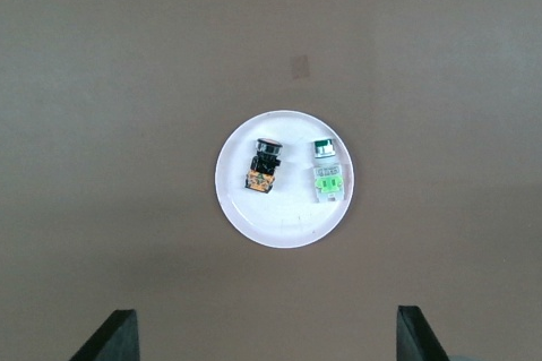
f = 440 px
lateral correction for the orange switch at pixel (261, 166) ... Left
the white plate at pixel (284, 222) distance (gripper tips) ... 44.0 cm
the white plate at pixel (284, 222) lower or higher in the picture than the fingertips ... Higher
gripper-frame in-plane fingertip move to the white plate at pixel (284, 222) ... Left: 0.8 cm, down: 7.3 cm
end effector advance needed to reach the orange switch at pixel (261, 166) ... 41.1 cm
